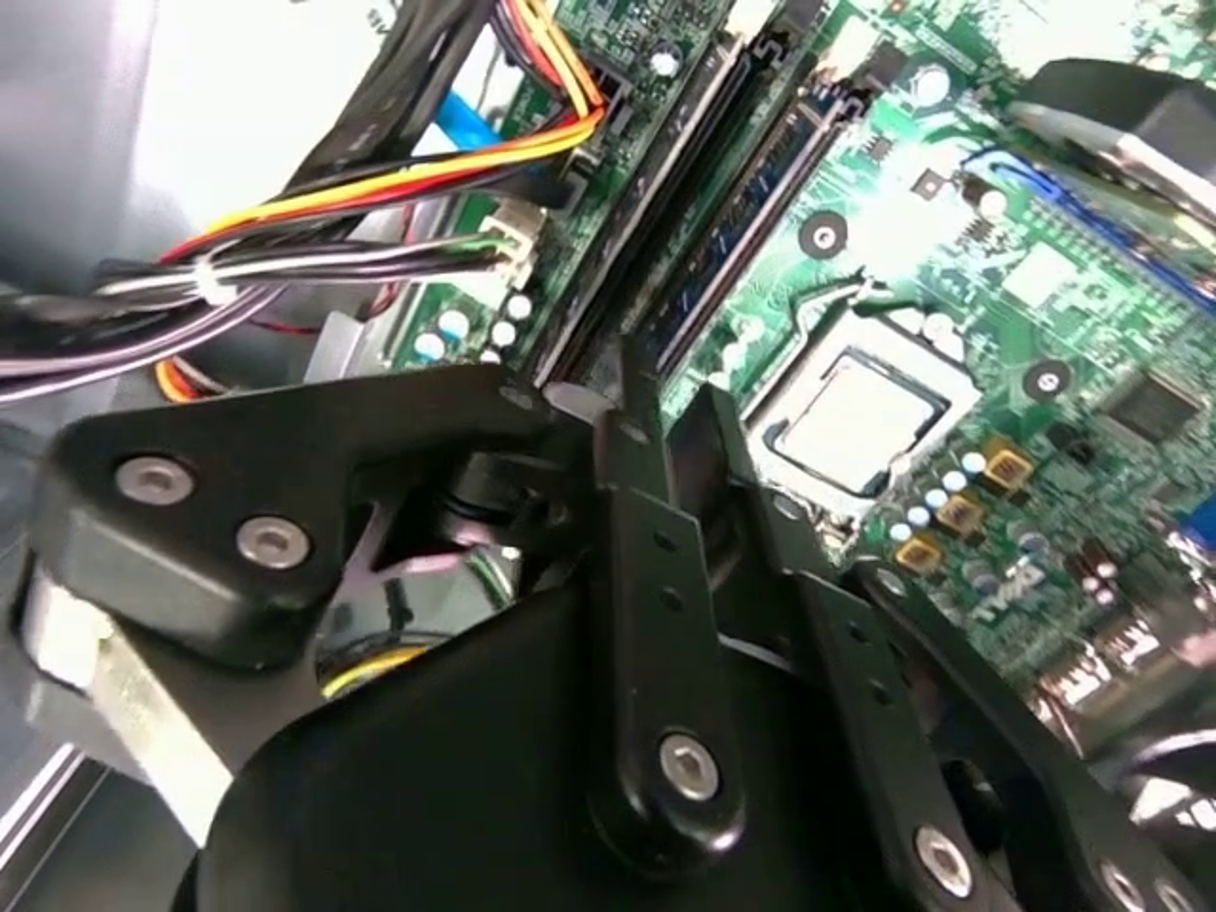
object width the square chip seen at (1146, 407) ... 16 mm.
